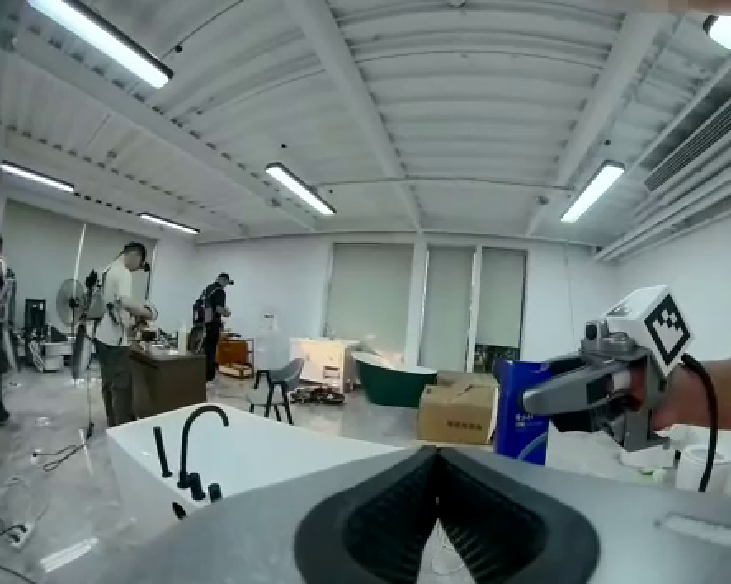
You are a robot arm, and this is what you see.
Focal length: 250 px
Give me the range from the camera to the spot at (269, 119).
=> Depth: 219.0 cm.
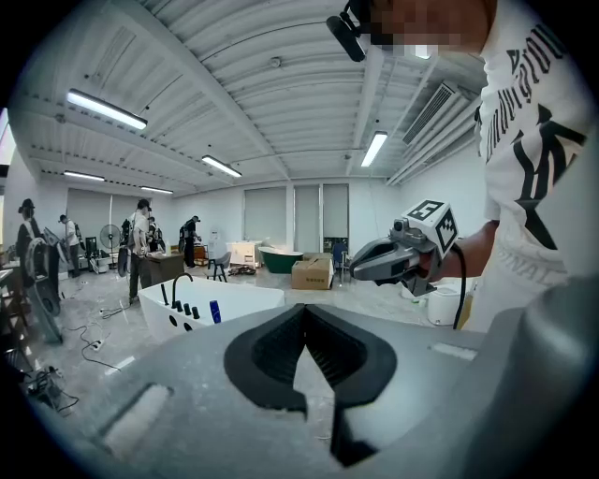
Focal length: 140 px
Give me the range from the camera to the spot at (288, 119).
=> Depth: 181.6 cm.
